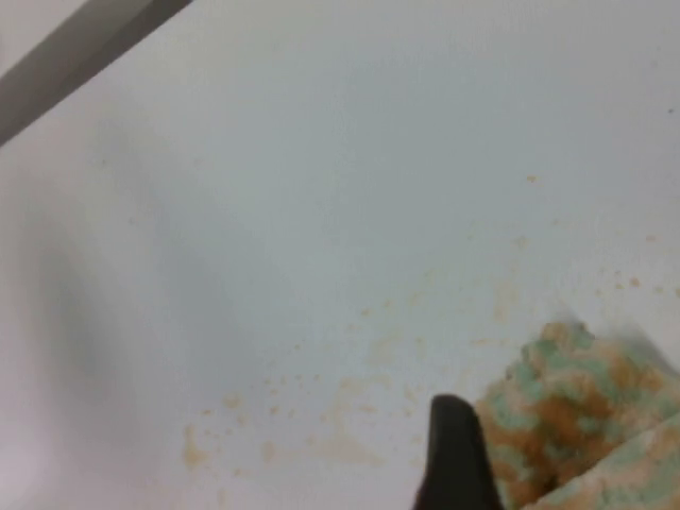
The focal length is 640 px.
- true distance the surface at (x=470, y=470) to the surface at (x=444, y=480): 5 mm
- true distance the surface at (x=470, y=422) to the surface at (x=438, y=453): 13 mm
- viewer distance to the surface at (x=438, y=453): 90 mm
